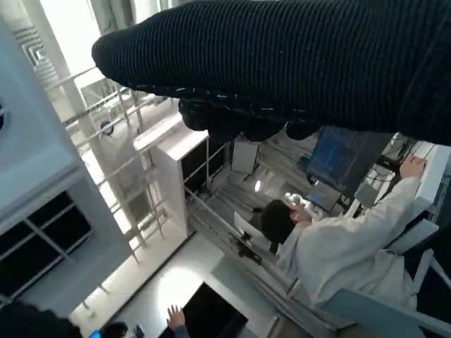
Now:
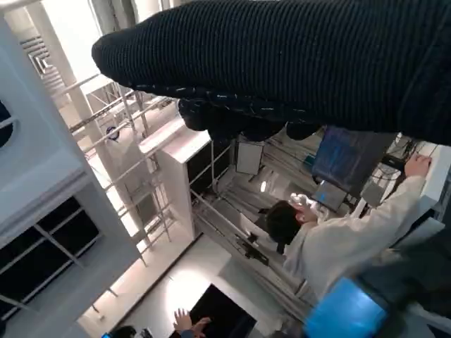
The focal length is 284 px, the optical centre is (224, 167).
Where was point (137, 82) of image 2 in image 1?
on the gripper
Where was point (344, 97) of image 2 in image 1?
on the gripper
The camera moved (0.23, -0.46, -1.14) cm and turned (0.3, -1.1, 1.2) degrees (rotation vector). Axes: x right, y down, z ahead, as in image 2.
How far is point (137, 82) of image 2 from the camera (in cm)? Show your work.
Match in image 1: it moves with the camera, so can't triangulate
Estimated depth: about 8.5 cm
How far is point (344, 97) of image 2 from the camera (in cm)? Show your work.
Match in image 1: it moves with the camera, so can't triangulate
Estimated depth: about 6.1 cm
